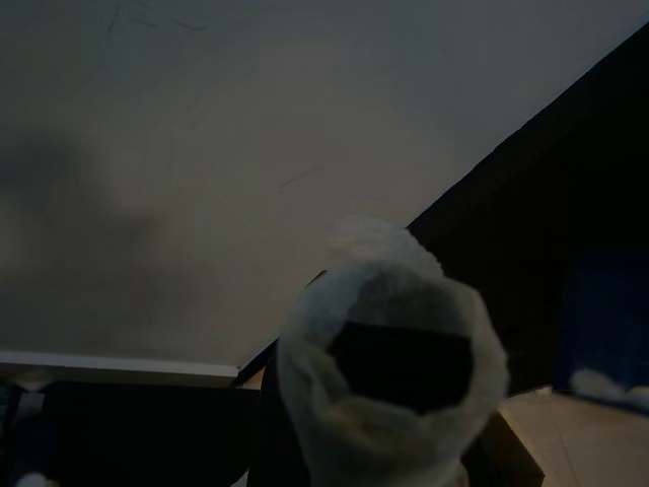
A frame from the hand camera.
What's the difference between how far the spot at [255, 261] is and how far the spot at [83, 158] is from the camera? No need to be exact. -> 13 cm
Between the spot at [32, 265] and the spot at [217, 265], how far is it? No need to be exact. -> 15 cm
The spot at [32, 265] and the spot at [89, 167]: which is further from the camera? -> the spot at [32, 265]
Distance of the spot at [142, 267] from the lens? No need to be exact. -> 36 cm
